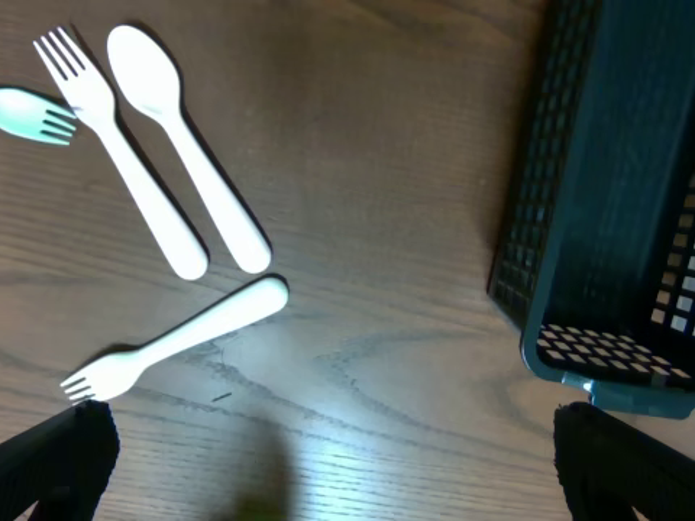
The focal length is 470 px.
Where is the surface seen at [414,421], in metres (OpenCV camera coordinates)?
(0.046, 0.111, 0.324)

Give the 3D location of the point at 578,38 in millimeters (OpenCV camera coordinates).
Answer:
(116, -112, 240)

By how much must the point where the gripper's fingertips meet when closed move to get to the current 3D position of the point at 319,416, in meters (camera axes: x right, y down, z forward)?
(-0.014, 0.071, 0.222)

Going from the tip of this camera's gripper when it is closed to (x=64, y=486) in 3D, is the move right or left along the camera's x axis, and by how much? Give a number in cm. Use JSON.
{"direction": "left", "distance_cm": 4.5}

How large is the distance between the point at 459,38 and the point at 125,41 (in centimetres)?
19.7

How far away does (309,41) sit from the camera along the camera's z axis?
0.914 feet

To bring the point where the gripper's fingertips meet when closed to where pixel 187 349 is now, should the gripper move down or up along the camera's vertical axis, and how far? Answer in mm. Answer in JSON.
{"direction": "down", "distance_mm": 24}

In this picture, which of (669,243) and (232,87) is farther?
(669,243)

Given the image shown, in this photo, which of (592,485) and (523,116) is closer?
(592,485)

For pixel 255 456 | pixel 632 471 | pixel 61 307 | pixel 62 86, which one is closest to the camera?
pixel 632 471

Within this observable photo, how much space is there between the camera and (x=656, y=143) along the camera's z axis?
305 millimetres

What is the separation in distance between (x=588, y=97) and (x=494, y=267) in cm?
11.9

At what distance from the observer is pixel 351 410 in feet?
1.04

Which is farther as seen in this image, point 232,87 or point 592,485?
point 232,87

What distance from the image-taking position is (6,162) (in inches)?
10.73

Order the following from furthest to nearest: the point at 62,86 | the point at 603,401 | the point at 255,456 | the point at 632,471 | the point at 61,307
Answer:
the point at 255,456 → the point at 61,307 → the point at 62,86 → the point at 603,401 → the point at 632,471

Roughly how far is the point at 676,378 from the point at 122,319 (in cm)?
31.9

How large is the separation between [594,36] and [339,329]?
8.23 inches

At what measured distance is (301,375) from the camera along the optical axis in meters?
0.31

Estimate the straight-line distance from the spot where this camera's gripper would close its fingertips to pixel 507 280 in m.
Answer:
0.21

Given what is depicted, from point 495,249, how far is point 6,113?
0.31 meters

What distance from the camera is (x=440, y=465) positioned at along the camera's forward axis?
331 millimetres

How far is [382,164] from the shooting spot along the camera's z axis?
0.29 metres

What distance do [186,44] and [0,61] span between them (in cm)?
10.8

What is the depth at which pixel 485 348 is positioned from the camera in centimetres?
32.0

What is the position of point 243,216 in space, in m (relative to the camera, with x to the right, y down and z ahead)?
(-0.064, -0.027, 0.289)

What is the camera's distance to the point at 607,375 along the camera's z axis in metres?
0.24
